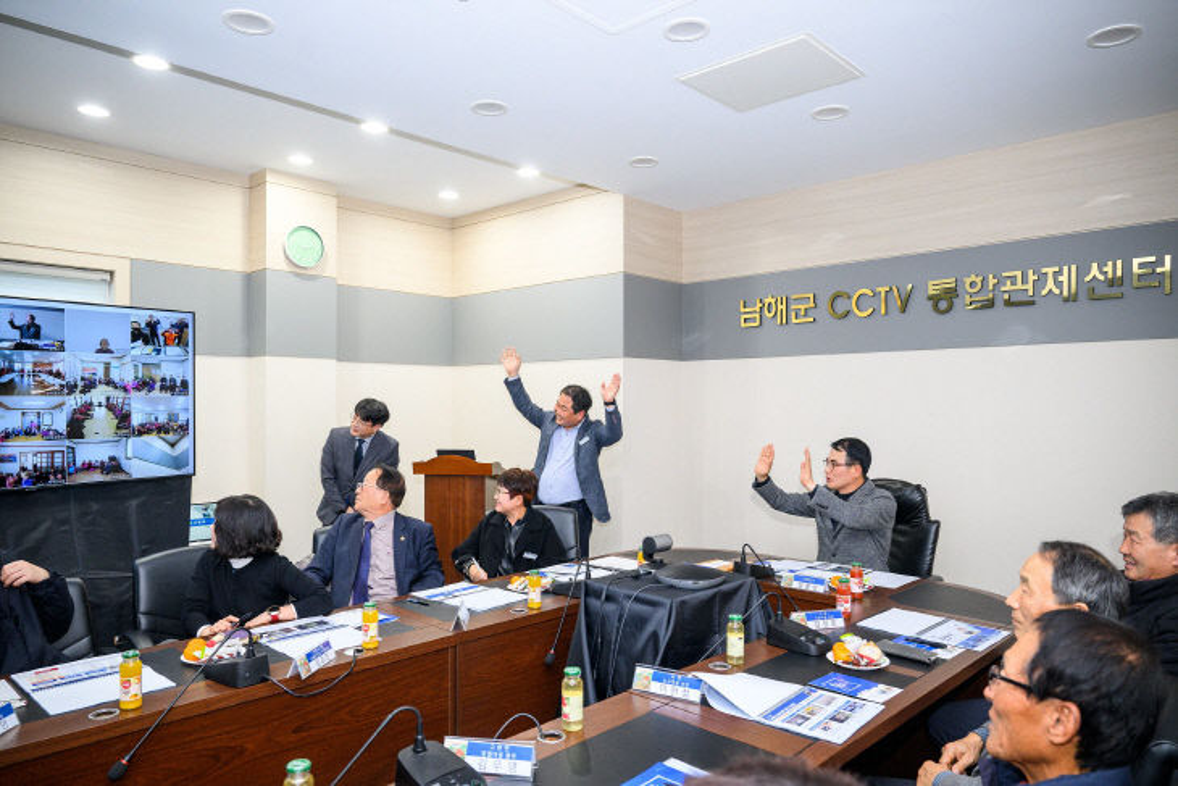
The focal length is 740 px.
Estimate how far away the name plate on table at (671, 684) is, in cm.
189.1
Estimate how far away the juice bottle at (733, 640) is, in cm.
211.9
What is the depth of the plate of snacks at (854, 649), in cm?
207.8
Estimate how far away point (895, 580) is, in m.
3.143
